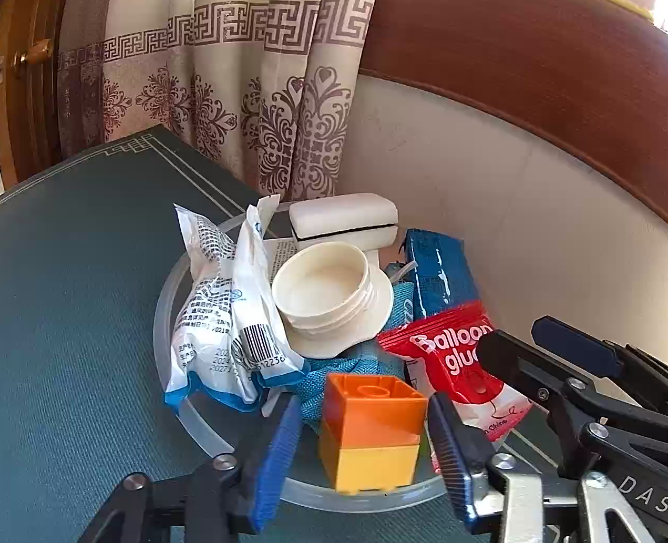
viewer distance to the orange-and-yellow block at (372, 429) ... 10.2 cm
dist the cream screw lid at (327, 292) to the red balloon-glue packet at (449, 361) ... 6.8 cm
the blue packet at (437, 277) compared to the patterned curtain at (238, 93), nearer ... The blue packet
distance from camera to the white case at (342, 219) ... 18.6 cm
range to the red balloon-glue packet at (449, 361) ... 13.2 cm
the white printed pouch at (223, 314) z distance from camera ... 12.8 cm
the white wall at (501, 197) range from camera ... 21.0 cm
